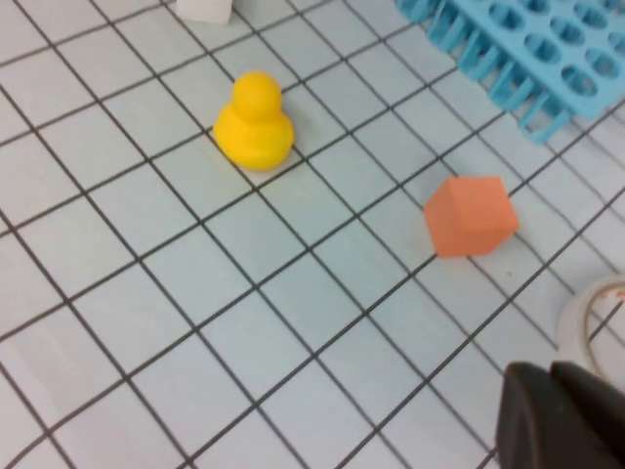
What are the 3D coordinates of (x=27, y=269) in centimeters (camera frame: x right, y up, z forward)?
(-14.2, -1.4, 30.5)

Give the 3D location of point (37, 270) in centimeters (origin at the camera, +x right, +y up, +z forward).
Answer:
(-13.7, -1.5, 30.6)

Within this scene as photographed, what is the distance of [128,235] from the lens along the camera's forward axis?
12.83 inches

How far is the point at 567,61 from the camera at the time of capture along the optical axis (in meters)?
0.40

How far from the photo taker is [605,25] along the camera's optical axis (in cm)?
44.2

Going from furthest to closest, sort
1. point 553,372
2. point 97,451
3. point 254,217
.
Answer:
point 254,217
point 97,451
point 553,372

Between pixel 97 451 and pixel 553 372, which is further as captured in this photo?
pixel 97 451

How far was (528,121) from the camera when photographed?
1.430 feet

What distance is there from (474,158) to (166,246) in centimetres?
22.1

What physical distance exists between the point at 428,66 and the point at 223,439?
0.31 metres

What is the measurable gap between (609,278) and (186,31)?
31.8 centimetres

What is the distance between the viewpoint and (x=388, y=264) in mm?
355

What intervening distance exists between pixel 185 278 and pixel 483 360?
175 millimetres

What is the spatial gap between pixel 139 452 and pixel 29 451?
48mm

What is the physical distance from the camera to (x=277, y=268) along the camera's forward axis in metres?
0.34

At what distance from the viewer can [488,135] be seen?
0.43 metres

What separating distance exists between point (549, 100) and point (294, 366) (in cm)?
26.9

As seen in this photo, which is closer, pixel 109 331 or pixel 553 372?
pixel 553 372

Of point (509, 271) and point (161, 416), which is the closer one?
point (161, 416)

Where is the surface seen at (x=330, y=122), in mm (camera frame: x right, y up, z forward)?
(17, 80, 397)

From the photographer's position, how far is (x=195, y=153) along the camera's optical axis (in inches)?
14.19

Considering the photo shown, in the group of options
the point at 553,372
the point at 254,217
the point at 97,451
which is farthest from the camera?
the point at 254,217

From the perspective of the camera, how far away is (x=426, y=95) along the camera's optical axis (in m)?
0.43
